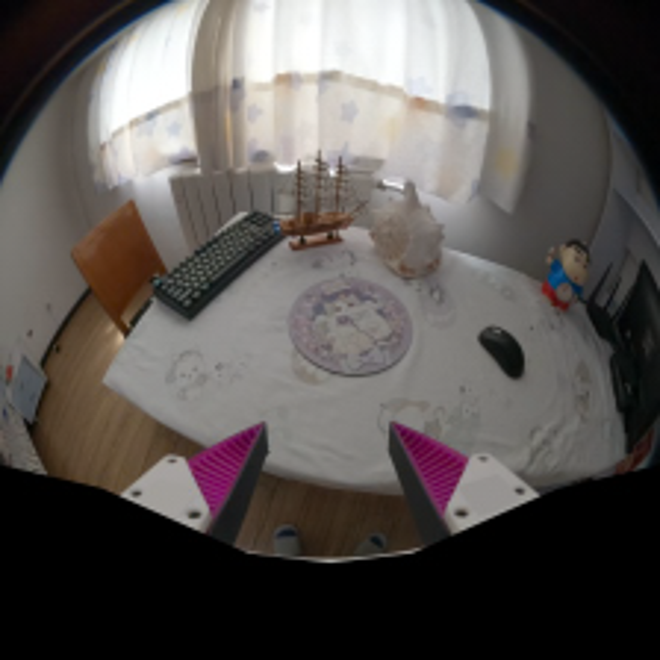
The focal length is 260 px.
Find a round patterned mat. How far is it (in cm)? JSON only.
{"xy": [349, 322], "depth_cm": 45.8}
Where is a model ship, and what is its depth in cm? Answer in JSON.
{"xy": [319, 201], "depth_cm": 51.6}
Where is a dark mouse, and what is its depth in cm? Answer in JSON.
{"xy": [502, 352], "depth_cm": 41.1}
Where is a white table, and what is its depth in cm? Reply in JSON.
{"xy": [266, 399], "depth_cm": 36.1}
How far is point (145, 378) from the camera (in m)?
0.358
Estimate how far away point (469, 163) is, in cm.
51.9
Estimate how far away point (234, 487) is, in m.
0.084
